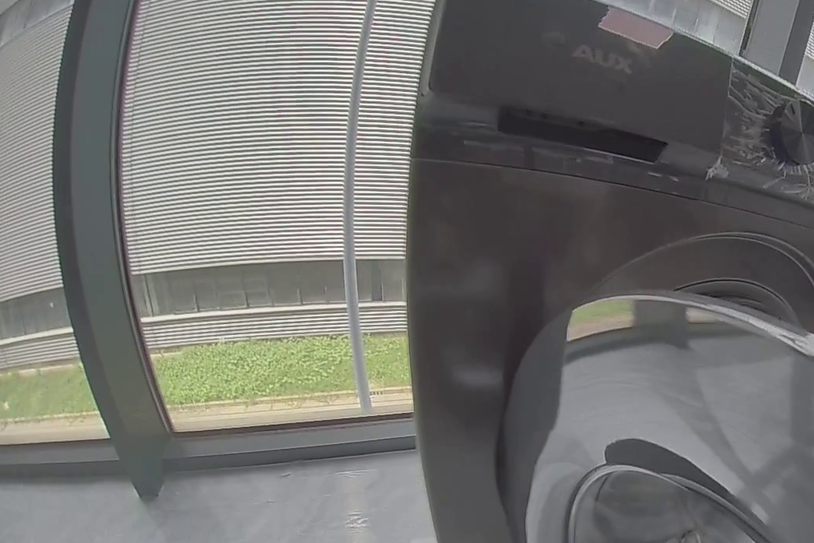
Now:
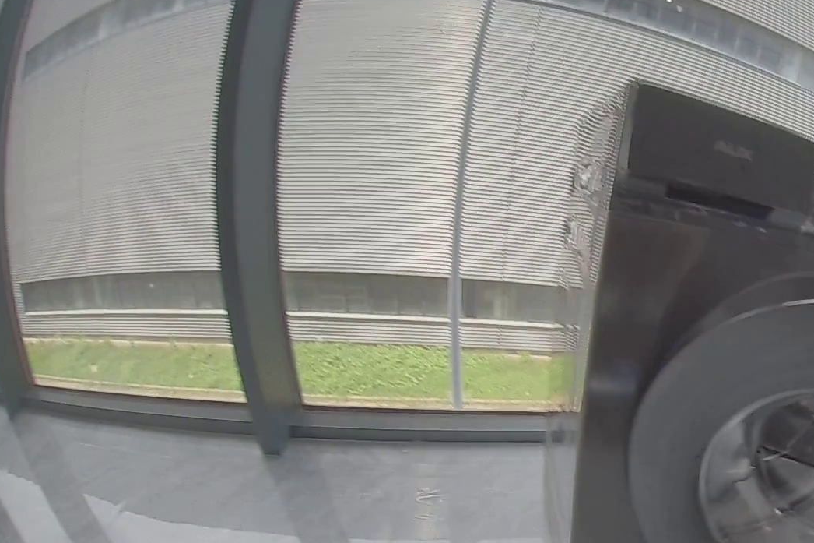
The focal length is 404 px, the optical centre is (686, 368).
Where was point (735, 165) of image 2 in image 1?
[603, 77]
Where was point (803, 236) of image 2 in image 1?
[712, 183]
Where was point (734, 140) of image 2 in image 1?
[601, 41]
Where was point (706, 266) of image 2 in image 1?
[568, 230]
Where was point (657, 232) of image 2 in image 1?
[487, 183]
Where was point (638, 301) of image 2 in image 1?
[470, 288]
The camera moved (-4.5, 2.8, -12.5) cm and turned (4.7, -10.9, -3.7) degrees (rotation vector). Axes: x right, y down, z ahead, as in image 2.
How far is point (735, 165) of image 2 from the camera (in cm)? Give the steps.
Same point in image 1: (603, 77)
Lens distortion: too large to triangulate
Depth: about 36.7 cm
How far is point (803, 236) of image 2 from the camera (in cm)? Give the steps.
Same point in image 1: (712, 183)
Lens distortion: too large to triangulate
Depth: about 43.2 cm
